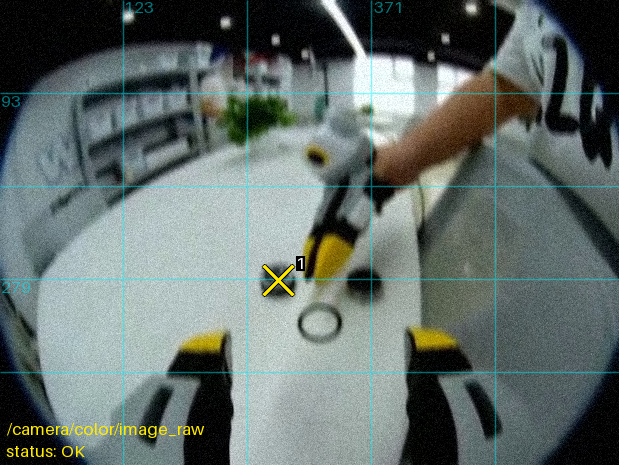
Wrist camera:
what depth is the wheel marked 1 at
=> 233 mm
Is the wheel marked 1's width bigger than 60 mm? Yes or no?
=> No
